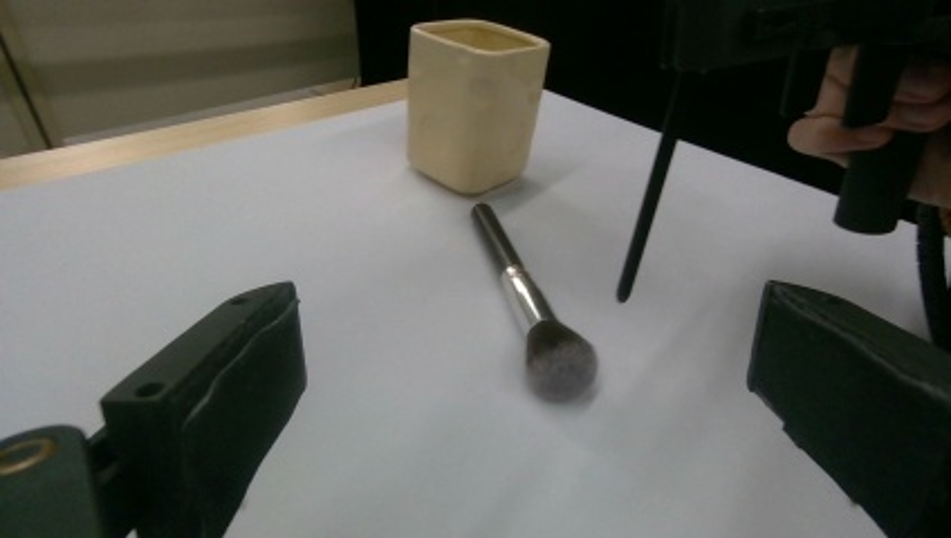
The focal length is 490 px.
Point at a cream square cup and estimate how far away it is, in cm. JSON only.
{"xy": [476, 61], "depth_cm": 31.2}
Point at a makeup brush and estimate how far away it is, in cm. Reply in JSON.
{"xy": [559, 353], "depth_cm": 22.7}
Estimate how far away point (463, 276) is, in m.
0.30
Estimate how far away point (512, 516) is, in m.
0.19
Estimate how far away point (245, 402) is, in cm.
7.3
